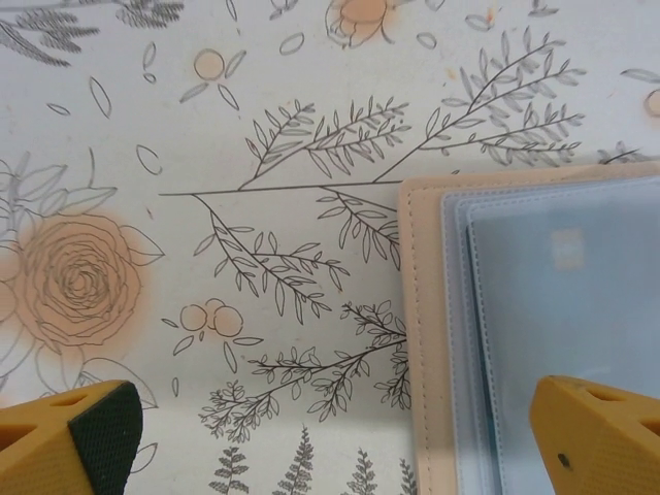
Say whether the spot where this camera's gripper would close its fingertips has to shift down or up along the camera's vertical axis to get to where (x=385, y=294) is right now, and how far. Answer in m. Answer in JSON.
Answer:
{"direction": "up", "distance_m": 0.021}

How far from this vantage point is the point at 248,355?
122mm

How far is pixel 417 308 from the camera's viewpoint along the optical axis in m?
0.12

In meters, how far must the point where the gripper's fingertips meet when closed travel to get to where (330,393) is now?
0.03

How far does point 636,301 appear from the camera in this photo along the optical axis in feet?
0.37

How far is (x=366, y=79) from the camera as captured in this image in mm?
120

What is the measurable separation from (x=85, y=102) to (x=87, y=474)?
0.342 ft

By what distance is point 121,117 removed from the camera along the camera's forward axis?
0.12 metres

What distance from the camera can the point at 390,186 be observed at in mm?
120

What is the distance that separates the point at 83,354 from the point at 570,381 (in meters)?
0.13

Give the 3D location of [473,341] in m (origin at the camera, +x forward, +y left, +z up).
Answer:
(0.118, -0.043, -0.027)

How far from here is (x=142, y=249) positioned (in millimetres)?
124

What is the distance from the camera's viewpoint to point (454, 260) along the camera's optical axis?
0.390ft

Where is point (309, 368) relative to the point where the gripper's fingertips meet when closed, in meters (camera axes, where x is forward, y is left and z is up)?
(0.028, 0.007, -0.001)

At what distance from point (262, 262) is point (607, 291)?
100 millimetres

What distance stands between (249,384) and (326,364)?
0.02 m

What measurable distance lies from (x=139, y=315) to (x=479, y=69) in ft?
0.41

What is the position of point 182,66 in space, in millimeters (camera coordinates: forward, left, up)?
(123, 44, 55)

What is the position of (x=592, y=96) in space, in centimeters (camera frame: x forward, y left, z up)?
(11.7, -7.8, 4.4)

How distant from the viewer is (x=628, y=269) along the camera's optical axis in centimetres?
11.4

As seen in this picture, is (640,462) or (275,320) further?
(275,320)

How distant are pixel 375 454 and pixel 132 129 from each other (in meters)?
0.12

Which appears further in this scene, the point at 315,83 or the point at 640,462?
the point at 315,83

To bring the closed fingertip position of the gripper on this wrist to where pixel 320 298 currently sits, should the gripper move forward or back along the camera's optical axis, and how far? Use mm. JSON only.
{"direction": "forward", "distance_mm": 28}
